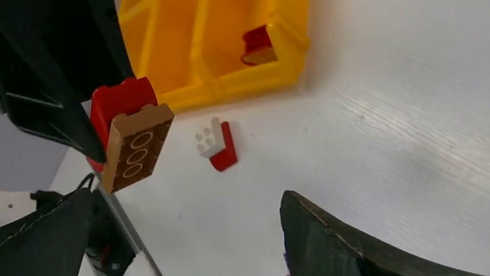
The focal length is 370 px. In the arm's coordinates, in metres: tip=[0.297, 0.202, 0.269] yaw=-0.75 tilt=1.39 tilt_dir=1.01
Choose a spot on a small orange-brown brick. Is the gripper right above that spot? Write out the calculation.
Small orange-brown brick: at (137, 135)
Where the gripper would land: (415, 259)
Offset right in the image ≈ -0.031 m
Offset up in the image ≈ 0.038 m
Image right, in the arm's axes = (cos(yaw), sin(yaw)) = (cos(-0.75), sin(-0.75)) = (0.732, -0.682)
Image up, in the arm's axes = (-sin(yaw), cos(yaw)) = (0.682, 0.732)
Move = offset right * image right + offset up * image up = -0.031 * (0.732, -0.682) + 0.038 * (0.682, 0.732) = (0.003, 0.049) m
Goal = tip + move = (0.297, 0.202) + (0.003, 0.049) = (0.300, 0.251) m
Length of the move = sqrt(0.003^2 + 0.049^2) = 0.049 m
Lined up (within 0.02 m)? 0.049 >= 0.02, so no
